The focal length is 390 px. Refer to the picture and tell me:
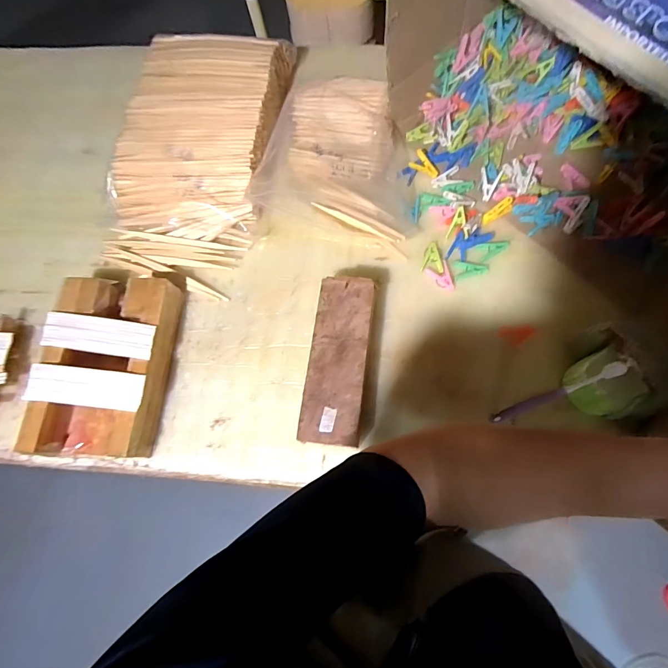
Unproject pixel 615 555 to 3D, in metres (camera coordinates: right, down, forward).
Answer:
(0.891, 0.703, 1.142)

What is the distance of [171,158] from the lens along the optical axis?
667 mm

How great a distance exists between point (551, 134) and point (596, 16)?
328mm

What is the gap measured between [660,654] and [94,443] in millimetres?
1601

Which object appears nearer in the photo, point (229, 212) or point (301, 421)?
point (301, 421)

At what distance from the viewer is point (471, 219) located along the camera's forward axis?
64.1cm

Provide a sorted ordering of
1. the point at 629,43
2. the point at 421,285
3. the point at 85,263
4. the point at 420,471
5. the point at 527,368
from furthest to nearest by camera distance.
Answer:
1. the point at 85,263
2. the point at 421,285
3. the point at 527,368
4. the point at 629,43
5. the point at 420,471

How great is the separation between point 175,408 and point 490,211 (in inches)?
23.99

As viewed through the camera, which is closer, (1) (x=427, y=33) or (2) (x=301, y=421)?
(2) (x=301, y=421)

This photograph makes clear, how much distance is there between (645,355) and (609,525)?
3.376ft

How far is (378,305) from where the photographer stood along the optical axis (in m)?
0.636

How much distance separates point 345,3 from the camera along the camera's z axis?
84.0 centimetres

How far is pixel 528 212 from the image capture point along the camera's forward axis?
0.648 metres

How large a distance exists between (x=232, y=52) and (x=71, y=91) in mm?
413

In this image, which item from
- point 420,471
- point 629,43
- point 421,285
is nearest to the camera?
point 420,471

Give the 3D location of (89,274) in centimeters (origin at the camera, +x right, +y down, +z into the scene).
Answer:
(-42.7, -10.3, 72.2)

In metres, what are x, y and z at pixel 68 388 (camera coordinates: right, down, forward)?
(-0.394, 0.084, 0.606)

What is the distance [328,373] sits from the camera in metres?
0.552

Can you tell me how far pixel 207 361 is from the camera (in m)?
0.636

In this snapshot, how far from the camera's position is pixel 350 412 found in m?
0.532

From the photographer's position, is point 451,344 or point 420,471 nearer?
point 420,471

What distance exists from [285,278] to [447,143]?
38.5 cm

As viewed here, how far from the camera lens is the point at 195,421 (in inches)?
23.87
